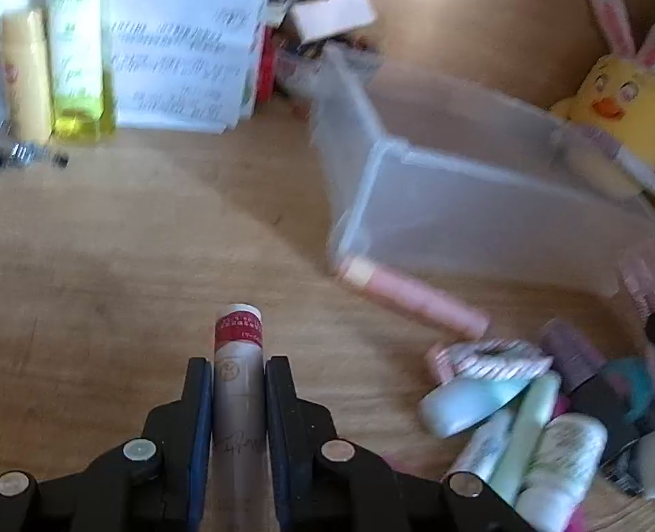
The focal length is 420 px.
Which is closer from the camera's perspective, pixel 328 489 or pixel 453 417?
pixel 328 489

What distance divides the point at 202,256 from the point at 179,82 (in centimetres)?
15.2

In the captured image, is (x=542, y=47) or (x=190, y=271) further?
(x=542, y=47)

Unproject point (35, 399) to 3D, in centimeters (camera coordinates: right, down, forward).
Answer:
(-10.9, 5.3, 12.6)

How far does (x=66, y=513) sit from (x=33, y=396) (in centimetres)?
9.9

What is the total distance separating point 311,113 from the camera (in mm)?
327

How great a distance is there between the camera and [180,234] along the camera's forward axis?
21.2cm

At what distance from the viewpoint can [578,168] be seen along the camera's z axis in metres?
0.34

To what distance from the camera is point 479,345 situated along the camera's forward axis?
0.20 metres

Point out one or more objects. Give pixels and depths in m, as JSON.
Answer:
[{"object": "pink stick", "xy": [411, 296], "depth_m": 0.208}, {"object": "red-banded white cap", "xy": [238, 391], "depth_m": 0.101}]

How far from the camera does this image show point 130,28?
23.0 cm

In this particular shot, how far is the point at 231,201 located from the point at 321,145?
0.09 m

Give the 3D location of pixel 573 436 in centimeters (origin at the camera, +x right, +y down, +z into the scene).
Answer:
(10.4, 6.7, 14.0)

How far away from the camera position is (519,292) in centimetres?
25.3

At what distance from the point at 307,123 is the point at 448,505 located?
329 millimetres

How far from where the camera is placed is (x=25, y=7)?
0.606 feet

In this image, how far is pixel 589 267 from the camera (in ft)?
0.84
